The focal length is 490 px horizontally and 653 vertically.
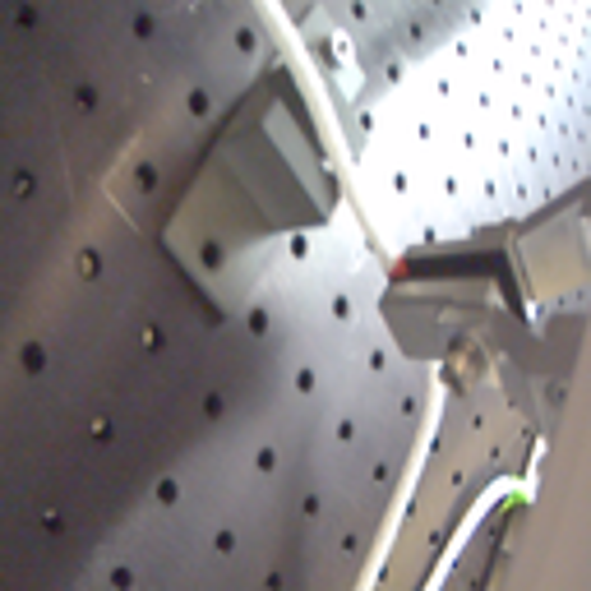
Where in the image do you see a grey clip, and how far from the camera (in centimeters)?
[251,191], 14.7 centimeters

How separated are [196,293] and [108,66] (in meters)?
0.057

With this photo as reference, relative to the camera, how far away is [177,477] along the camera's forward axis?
141mm

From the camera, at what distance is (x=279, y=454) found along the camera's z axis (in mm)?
162

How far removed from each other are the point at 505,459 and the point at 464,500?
4.0 cm

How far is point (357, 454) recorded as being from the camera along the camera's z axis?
183mm

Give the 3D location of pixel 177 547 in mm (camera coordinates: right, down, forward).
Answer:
(-38, 58, 140)

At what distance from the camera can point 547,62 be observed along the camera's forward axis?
0.280 meters

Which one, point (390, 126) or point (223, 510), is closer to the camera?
point (223, 510)

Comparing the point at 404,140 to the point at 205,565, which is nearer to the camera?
the point at 205,565

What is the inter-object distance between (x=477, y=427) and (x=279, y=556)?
0.410ft

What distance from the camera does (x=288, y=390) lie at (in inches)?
6.45

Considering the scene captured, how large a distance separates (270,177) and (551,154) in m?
0.227

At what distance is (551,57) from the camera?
284 mm

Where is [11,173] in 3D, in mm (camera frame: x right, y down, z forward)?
(-76, -25, 111)

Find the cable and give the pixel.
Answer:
[325, 122]

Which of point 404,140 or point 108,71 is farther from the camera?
point 404,140

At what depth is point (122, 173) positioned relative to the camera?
5.08 inches

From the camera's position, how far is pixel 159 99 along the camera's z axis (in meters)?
0.135
